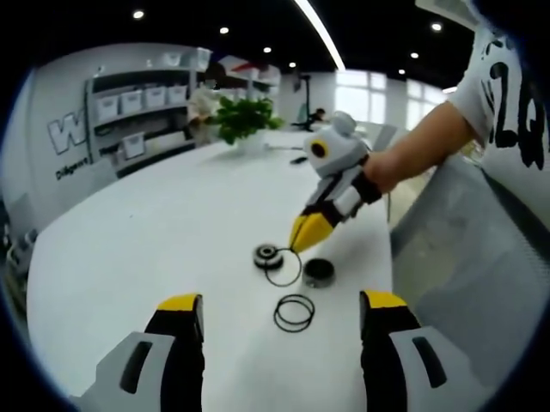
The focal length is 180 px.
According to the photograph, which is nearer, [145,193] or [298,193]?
[298,193]

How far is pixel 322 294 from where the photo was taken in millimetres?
210

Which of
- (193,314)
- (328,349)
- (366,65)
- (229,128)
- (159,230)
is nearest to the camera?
(193,314)

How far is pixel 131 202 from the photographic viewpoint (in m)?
0.46

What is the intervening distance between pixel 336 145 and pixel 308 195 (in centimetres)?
24.4

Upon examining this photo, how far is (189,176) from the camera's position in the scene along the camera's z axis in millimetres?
641

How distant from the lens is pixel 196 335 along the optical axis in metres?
0.07

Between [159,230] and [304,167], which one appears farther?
[304,167]

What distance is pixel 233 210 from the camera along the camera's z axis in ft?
1.31

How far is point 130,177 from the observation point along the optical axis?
2.403 feet

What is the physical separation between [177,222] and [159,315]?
333 millimetres

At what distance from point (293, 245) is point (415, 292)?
8.09 inches

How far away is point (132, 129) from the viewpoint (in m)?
1.73

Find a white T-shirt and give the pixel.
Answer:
[481, 77]

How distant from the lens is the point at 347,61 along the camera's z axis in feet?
11.20

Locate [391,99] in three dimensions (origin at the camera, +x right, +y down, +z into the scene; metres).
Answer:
(2.882, -2.881, 3.410)

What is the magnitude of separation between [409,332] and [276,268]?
21.0 centimetres

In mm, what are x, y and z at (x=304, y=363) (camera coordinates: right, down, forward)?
(25, 151, 134)
